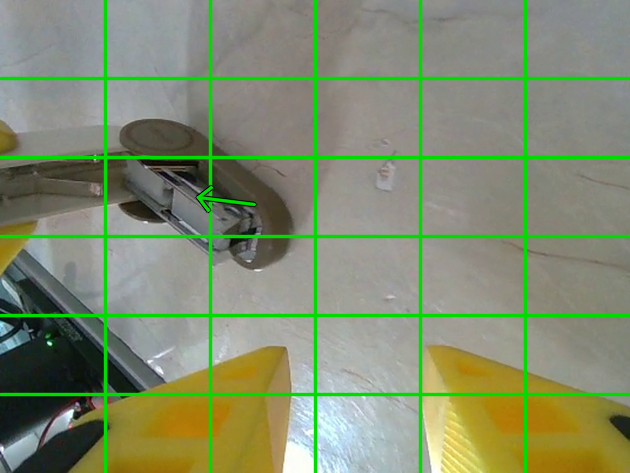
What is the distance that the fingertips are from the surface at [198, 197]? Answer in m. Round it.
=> 0.08m
